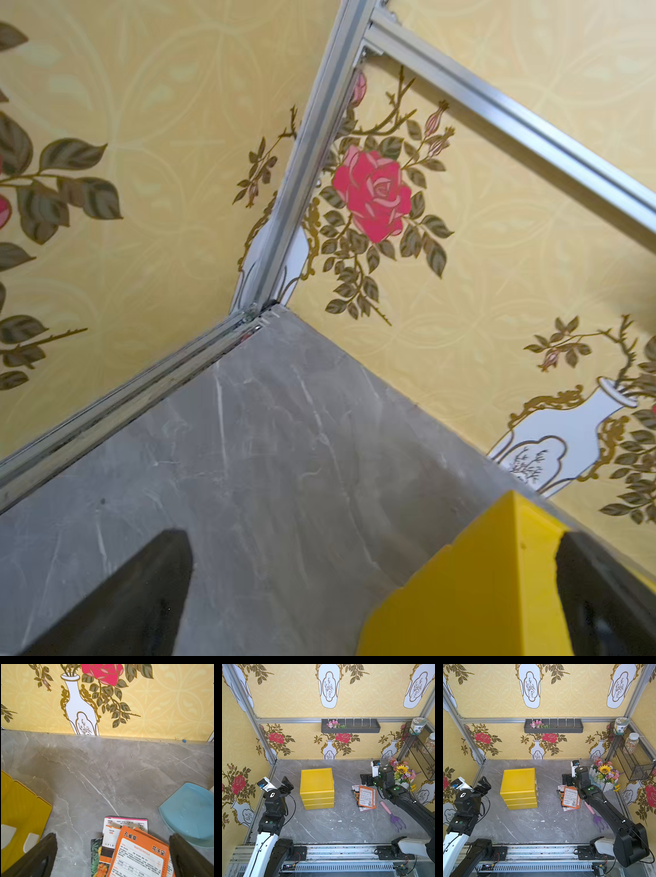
Query: Measured only along the gripper's pointing direction, how far away from the fingertips is the yellow box at x=479, y=610?
Options: 4.6 cm | 6.8 cm
Result: 6.8 cm
Query: Sideways and up-down adjustment to point the claw at the yellow box at x=479, y=610?
Options: 6.5 cm to the left, 14.2 cm down | 6.5 cm to the left, 14.2 cm up | 6.5 cm to the right, 14.2 cm up | 6.5 cm to the right, 14.2 cm down
Result: 6.5 cm to the right, 14.2 cm down
